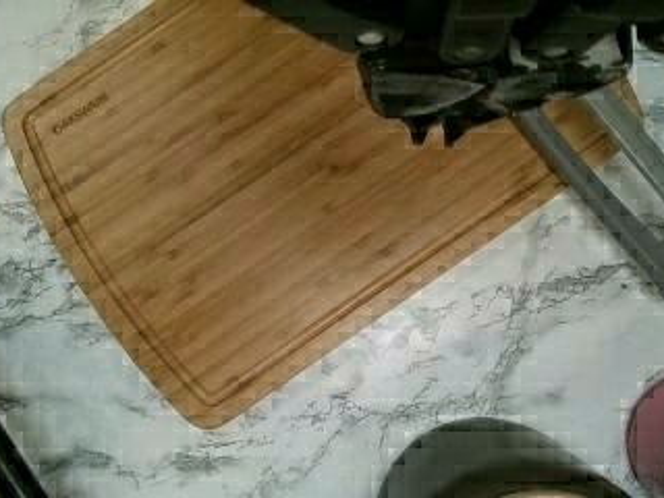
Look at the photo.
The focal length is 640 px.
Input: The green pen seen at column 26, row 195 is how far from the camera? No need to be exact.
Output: Not in frame
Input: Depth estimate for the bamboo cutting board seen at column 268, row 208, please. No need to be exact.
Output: ~47 cm
